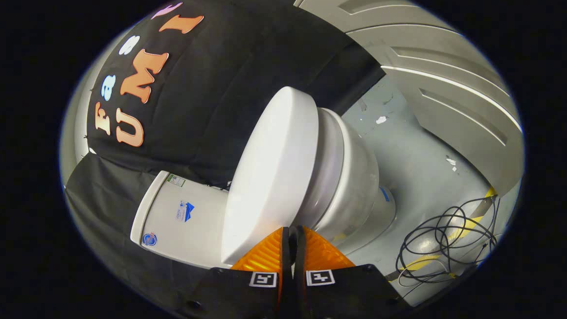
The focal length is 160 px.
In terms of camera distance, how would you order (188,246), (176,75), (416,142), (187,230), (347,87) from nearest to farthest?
(188,246) → (187,230) → (416,142) → (176,75) → (347,87)

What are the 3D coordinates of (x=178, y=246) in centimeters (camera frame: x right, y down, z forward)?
(-33.5, 30.7, 32.7)

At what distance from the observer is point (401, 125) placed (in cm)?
58.9

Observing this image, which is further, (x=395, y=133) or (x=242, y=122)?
(x=242, y=122)

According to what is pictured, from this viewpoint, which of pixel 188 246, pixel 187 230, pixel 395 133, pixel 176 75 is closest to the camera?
pixel 188 246

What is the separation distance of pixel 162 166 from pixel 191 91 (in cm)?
87.7

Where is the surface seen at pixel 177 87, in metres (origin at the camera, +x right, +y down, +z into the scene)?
(-0.730, -0.559, 0.766)

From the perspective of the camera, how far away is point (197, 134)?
3.539 ft

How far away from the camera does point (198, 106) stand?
92.3 centimetres

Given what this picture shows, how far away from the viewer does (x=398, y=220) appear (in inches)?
16.09

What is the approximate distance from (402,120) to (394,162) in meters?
0.264

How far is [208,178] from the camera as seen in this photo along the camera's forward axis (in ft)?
4.809

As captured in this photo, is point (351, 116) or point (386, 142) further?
point (351, 116)

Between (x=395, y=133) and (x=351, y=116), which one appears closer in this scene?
(x=395, y=133)

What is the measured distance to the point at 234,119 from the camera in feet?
3.471

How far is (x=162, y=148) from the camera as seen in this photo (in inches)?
42.91

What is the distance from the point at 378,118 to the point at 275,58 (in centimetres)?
74.8

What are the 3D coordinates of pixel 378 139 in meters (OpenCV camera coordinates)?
(0.481, -0.121, 0.692)

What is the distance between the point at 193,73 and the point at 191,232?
100.8 centimetres

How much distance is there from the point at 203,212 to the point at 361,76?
135.5cm

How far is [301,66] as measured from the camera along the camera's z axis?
849mm

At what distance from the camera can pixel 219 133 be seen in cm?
111.9

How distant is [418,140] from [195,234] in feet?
3.165
